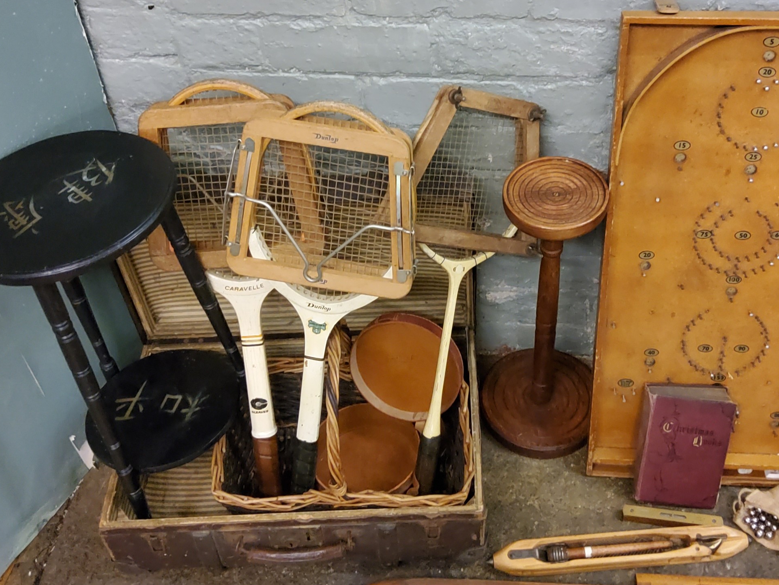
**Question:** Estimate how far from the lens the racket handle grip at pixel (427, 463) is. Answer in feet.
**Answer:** 4.7

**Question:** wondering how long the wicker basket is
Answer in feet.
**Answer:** 1.1

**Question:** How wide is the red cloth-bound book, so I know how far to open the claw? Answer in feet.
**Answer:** 0.4

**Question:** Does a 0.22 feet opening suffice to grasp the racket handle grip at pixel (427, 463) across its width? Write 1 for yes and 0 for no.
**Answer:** 1

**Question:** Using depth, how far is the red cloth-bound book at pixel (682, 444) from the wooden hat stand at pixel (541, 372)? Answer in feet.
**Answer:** 0.7

